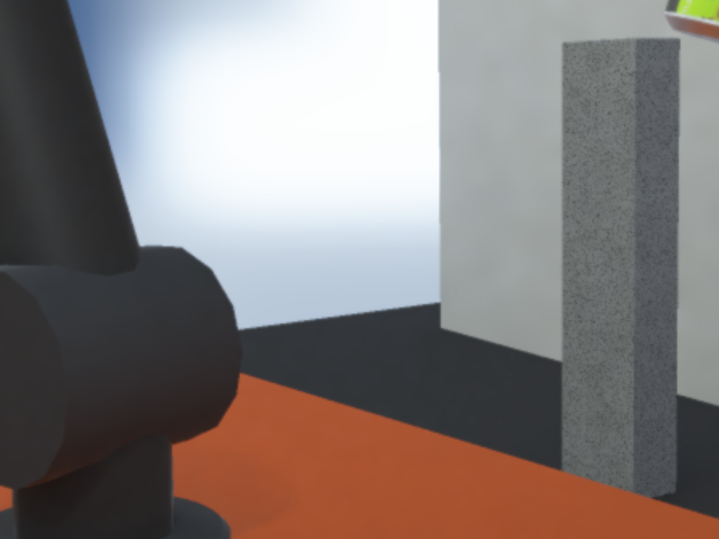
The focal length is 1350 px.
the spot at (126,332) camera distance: 25.3 in
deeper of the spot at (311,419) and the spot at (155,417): The spot at (311,419)
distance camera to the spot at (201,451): 38.8 in
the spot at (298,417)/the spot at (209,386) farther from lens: The spot at (298,417)
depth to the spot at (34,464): 24.9 in
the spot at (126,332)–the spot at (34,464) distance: 3.0 in
